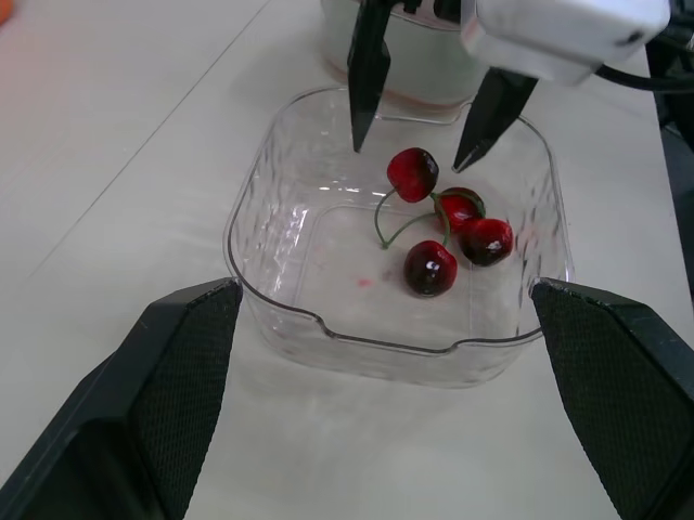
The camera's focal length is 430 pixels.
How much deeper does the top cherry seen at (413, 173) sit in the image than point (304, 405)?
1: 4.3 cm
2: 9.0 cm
1

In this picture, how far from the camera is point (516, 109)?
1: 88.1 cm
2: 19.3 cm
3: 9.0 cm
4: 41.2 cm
2

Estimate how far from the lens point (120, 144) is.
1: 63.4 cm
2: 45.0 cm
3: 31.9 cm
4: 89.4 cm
3

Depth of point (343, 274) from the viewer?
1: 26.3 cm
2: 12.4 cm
1

